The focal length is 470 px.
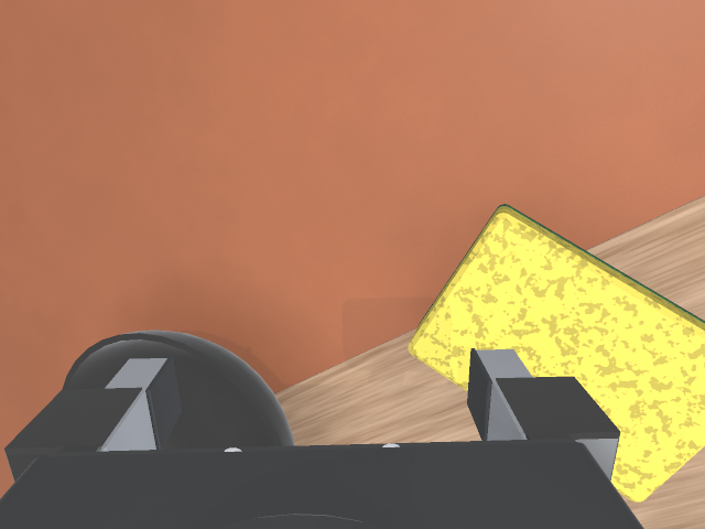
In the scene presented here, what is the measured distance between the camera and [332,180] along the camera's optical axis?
204 mm

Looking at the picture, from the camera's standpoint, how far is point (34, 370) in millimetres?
297

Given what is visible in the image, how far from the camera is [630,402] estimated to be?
16.1cm

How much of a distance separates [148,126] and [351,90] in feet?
0.341

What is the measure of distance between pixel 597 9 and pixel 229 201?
16.4 cm

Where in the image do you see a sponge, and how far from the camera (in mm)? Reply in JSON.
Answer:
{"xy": [577, 337], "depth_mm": 161}

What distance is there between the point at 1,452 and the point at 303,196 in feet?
0.987

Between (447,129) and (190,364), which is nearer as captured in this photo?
(447,129)

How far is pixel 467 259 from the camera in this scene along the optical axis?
168mm

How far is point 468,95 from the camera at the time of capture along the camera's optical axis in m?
0.178

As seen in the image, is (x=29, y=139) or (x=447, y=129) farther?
(x=29, y=139)

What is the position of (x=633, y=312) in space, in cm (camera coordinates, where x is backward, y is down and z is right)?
(-15.4, 1.6, 9.2)

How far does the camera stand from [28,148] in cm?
25.3

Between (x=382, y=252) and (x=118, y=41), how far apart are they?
15.8 centimetres

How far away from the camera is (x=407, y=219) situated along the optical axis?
198 mm

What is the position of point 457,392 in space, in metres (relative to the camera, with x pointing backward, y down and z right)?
(-0.209, 0.057, 0.047)

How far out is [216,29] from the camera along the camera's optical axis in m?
0.203

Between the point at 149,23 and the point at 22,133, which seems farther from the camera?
the point at 22,133
